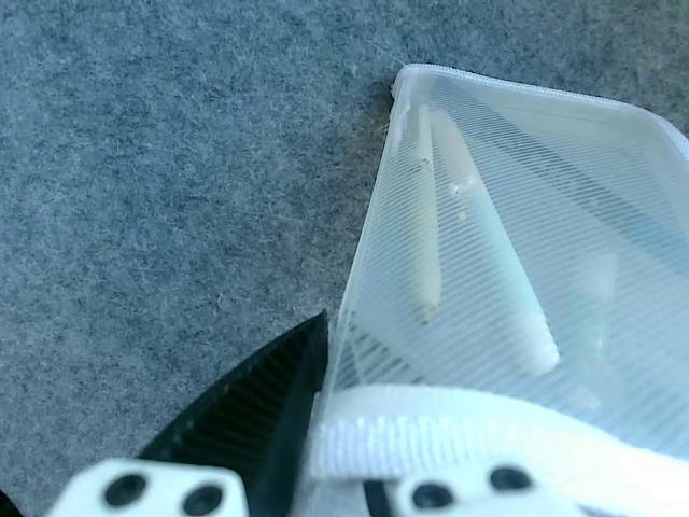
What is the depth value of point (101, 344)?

27.8 cm.

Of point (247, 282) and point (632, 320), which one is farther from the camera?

Point (247, 282).

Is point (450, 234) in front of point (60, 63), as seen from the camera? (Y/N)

Y.

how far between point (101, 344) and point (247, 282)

8.8 cm.

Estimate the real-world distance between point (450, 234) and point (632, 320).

9.2 cm.

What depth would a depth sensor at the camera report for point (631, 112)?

24.9 cm.

